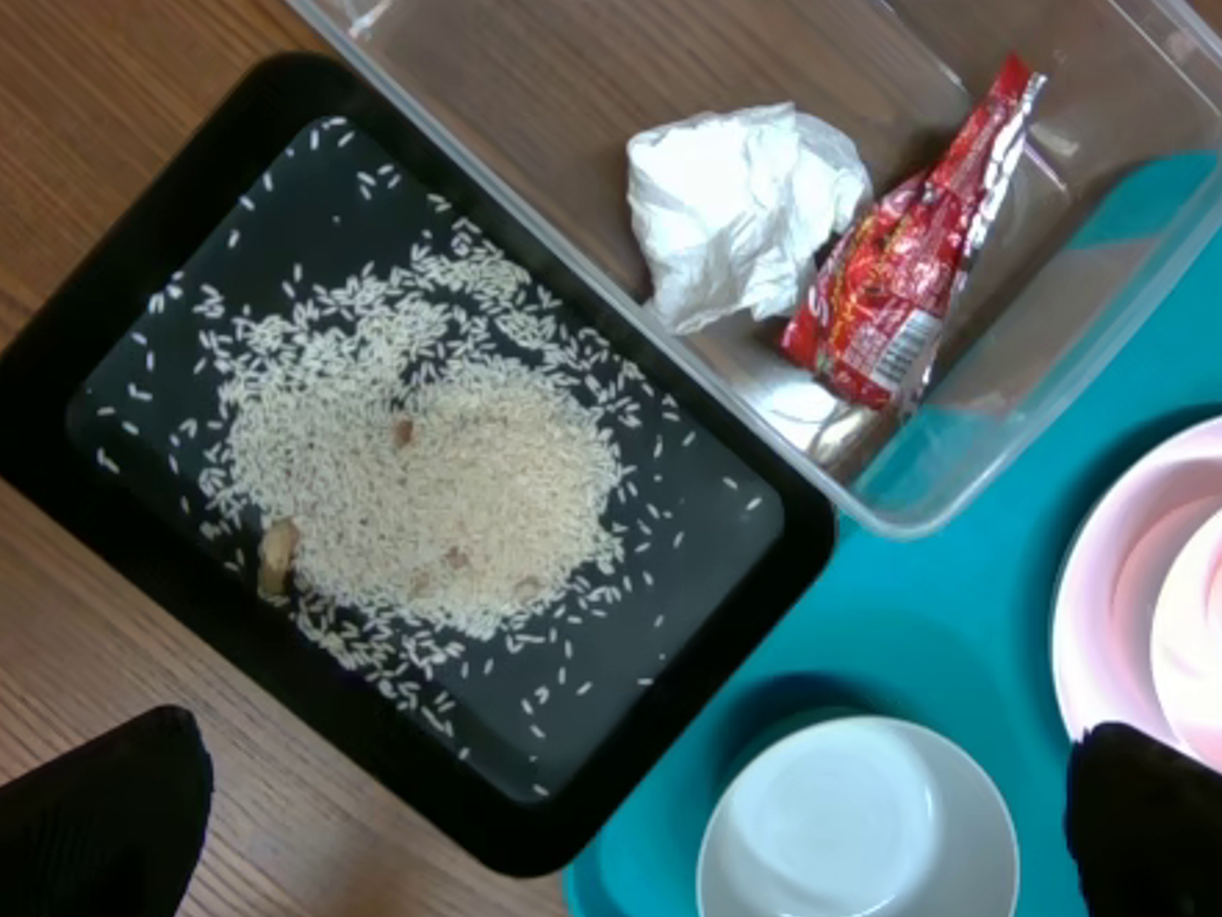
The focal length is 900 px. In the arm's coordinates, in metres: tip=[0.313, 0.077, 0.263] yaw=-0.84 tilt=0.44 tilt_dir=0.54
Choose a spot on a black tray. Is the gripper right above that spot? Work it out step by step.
Black tray: at (87, 394)
Going straight down, the gripper lands at: (582, 508)
Error right in the picture ≈ -0.192 m
Error up in the picture ≈ 0.043 m
Picture right, in the arm's axes = (cos(yaw), sin(yaw)) = (cos(-0.84), sin(-0.84)) = (0.667, -0.745)
Picture up, in the arm's axes = (-sin(yaw), cos(yaw)) = (0.745, 0.667)
Move = error right * picture right + error up * picture up = -0.192 * (0.667, -0.745) + 0.043 * (0.745, 0.667) = (-0.096, 0.172) m
Goal = tip + move = (0.313, 0.077) + (-0.096, 0.172) = (0.217, 0.249) m
Distance to move = sqrt((-0.096)^2 + 0.172^2) = 0.197 m
Lined up (within 0.02 m)? 0.197 >= 0.02, so no
